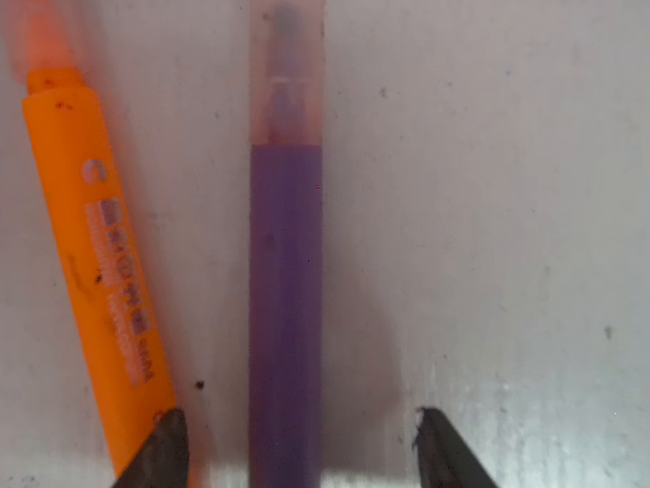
**How much is the distance from pixel [139, 123] to the capped purple pen at [284, 280] in centimetres? Round it. Reply in plain English.**
Just about 5 centimeters.

**depth of the capped purple pen at [284, 280]
[centimetres] Round it. Reply in plain English.**
The depth is 10 centimeters.

**How far does pixel [590, 254] lie from the point of view of this shot in centimetres? Round it. Reply in plain English.**
It's 11 centimeters away.

**how about pixel [139, 123], is it farther than 18 centimeters from the camera
(yes/no)**
no

**From where this photo was taken, how far away is pixel [433, 51] in centimetres? Round it. Reply in plain English.**
Its depth is about 10 centimeters.

**Pixel [577, 154] is how far from the camera in centimetres? Round it. Reply in plain English.**
10 centimeters from the camera.

